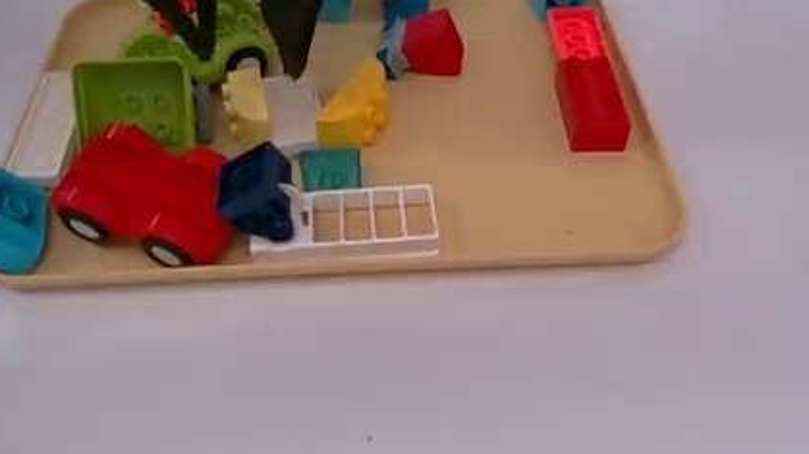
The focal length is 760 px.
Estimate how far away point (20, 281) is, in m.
0.382
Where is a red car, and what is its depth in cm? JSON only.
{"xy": [130, 190], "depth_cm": 38.3}
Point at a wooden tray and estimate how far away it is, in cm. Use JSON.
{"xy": [481, 136], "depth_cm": 45.5}
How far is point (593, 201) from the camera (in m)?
0.417
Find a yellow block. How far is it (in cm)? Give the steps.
Location: (352, 120)
Endpoints: (327, 148), (385, 83)
Span in pixels = √((385 - 327)² + (148 - 83)²) = 87 px
Physical span ≈ 5.3 cm
Distance from the camera = focal length × physical span / span in pixels = 760 × 5.3 / 87 = 46.3 cm
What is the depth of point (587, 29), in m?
0.504
